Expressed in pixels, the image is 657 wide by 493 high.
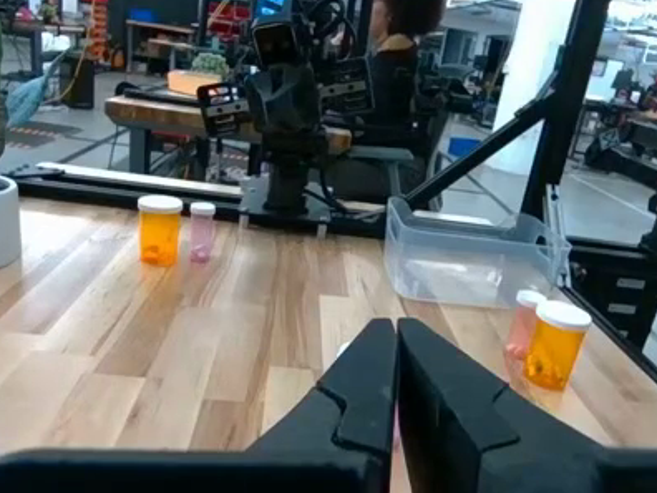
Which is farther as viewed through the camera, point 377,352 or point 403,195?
point 403,195

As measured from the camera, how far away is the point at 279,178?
760 mm

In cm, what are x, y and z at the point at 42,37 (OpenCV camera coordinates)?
(-240.6, -175.9, 461.8)

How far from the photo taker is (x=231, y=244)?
68.9 centimetres

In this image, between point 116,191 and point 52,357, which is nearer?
point 52,357

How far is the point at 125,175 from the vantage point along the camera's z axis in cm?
86.4

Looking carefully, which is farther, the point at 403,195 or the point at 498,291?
the point at 403,195

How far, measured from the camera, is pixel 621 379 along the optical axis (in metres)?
0.50

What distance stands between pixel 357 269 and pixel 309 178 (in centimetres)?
20.3

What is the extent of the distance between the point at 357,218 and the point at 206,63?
1.97m

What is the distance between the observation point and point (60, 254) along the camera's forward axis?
595mm

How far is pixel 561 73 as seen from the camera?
2.335 ft

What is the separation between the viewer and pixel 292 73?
0.59m

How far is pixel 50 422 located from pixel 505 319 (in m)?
0.44

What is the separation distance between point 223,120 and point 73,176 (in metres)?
0.31

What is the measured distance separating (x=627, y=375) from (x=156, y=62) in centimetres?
483.0

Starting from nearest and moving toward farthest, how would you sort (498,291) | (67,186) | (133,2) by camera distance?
(498,291) < (67,186) < (133,2)

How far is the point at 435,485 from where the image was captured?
0.243 ft

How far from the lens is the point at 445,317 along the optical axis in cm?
57.2

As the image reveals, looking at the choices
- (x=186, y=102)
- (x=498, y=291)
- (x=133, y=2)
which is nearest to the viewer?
(x=498, y=291)

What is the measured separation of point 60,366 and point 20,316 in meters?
0.09

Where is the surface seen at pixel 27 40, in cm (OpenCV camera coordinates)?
(-252.4, -172.6, 460.8)

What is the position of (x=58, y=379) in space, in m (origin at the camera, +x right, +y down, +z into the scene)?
(-0.195, 0.096, 0.396)
